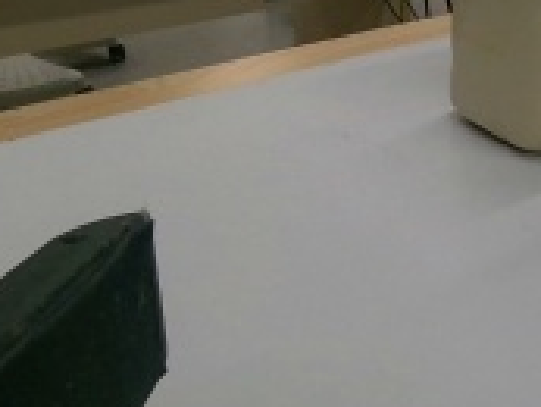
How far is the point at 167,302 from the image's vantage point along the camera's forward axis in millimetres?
270

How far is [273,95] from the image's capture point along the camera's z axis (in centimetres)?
42.5

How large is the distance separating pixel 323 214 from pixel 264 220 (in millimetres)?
27

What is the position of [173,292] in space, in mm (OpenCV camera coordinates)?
(-36, 34, 274)

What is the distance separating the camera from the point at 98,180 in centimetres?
35.3

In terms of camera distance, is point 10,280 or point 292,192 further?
point 292,192

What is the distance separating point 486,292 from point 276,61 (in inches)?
12.61

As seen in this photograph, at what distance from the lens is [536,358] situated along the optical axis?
221mm

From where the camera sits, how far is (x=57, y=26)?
4.690ft

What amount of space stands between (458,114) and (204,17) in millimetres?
1235

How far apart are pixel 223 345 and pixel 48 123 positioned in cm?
27.1

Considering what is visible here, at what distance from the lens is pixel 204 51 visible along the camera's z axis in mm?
2232

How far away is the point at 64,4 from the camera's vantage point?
1.414 metres

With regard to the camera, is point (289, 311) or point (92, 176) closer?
point (289, 311)

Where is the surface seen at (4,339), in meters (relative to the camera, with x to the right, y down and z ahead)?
(-0.024, 0.013, 0.069)

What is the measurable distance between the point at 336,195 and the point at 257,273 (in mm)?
64

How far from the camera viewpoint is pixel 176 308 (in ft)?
0.871

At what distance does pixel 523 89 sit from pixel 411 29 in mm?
273

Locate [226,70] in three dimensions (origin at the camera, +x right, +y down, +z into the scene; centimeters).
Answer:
(-3.0, -9.9, 51.8)

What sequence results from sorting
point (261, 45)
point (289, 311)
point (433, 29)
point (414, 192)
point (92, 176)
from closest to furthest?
point (289, 311) < point (414, 192) < point (92, 176) < point (433, 29) < point (261, 45)

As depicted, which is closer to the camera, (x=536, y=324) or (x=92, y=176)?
(x=536, y=324)

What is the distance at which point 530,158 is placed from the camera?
13.22 inches

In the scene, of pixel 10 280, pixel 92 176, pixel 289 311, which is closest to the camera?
pixel 10 280
